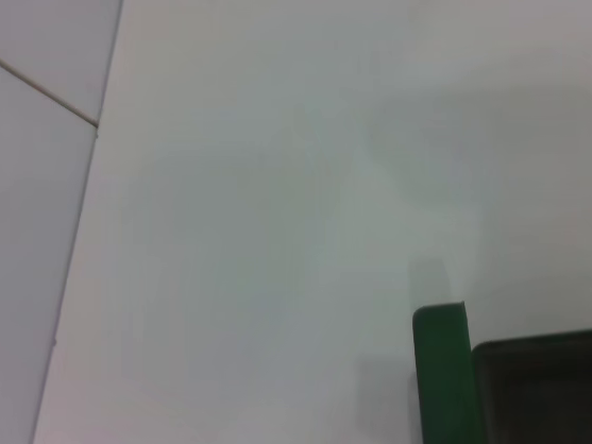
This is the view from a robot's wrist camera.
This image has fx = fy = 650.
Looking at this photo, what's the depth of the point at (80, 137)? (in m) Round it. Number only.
0.42
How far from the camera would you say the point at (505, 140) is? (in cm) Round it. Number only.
30
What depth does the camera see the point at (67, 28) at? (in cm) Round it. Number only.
42
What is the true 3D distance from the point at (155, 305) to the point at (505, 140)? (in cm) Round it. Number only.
20
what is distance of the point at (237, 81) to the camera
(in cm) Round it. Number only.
39
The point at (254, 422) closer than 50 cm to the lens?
yep
